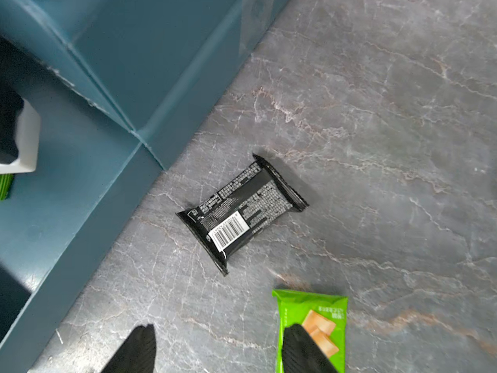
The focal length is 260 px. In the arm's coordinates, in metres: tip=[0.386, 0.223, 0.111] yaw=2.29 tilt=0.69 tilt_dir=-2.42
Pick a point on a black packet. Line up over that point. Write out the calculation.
Black packet: pixel (258, 195)
Going straight down, the gripper lands at: (220, 294)
Offset right in the image ≈ 0.027 m
Offset up in the image ≈ 0.066 m
Image right, in the arm's axes = (cos(yaw), sin(yaw)) = (cos(2.29), sin(2.29)) = (-0.659, 0.752)
Image up, in the arm's axes = (-sin(yaw), cos(yaw)) = (-0.752, -0.659)
Move = offset right × image right + offset up × image up = 0.027 × (-0.659, 0.752) + 0.066 × (-0.752, -0.659) = (-0.067, -0.023) m
New position = tip + move = (0.386, 0.223) + (-0.067, -0.023) = (0.319, 0.200) m
Length of the move = √((-0.067)² + (-0.023)²) = 0.071 m
Lined up before moving (within 0.02 m)? 0.071 ≥ 0.02, so no
